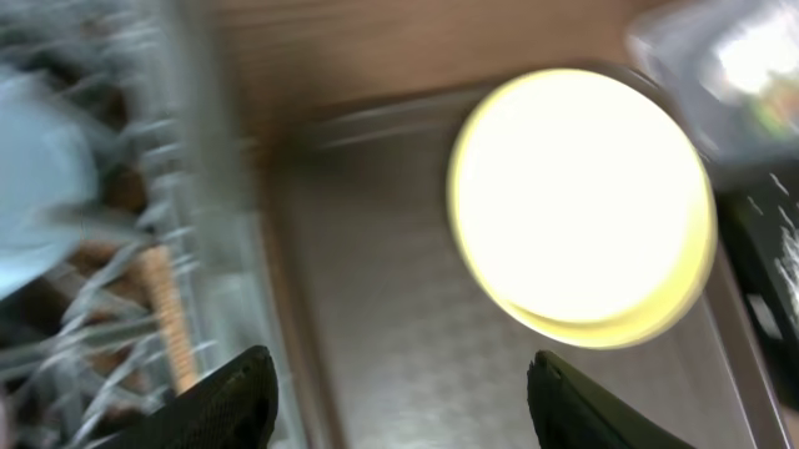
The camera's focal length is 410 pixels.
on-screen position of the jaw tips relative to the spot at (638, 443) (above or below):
above
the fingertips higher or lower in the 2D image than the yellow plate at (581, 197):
lower
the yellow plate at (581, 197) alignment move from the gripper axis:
12.8 cm right; 3.8 cm down
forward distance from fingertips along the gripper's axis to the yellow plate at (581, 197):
19.9 cm
